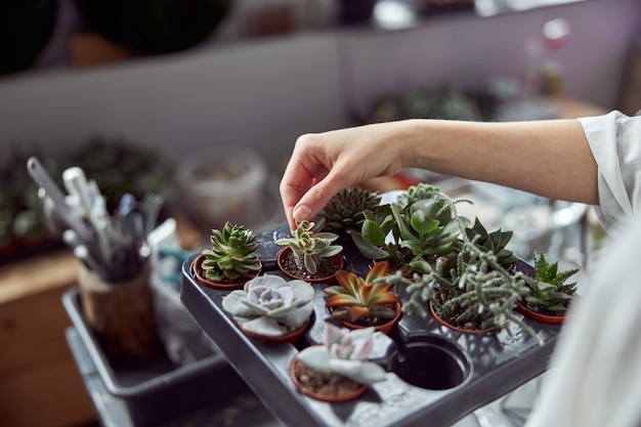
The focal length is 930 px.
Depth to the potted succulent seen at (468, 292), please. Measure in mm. around 708 mm
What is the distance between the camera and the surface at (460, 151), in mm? around 876 mm
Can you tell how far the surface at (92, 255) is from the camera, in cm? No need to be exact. around 100 cm
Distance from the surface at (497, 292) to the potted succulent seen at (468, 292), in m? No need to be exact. around 0.02 m
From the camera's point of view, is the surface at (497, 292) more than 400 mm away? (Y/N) Y
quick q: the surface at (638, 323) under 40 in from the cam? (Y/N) Y
